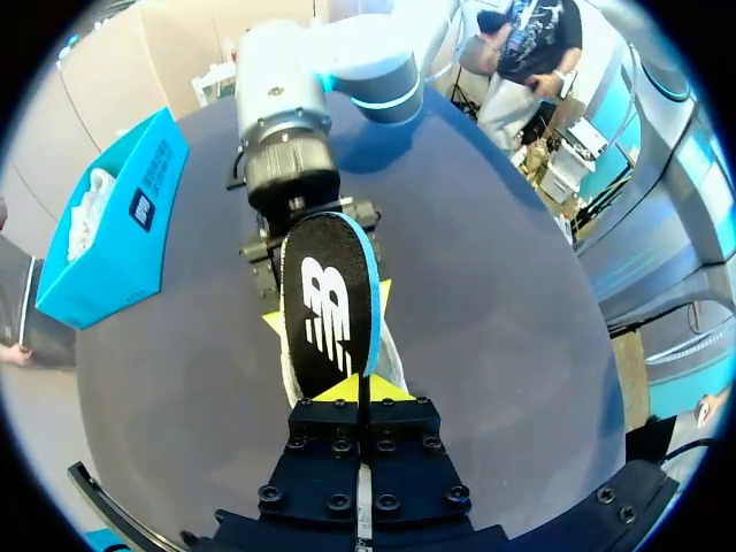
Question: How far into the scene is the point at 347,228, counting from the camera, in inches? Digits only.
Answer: 4.5

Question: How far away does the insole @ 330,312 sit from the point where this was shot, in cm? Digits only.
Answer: 12.3

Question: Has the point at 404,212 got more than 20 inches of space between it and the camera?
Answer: no

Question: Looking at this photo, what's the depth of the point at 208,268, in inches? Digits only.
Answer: 10.8

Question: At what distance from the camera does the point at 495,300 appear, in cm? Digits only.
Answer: 26.4

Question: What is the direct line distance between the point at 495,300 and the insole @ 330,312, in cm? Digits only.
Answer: 22.4

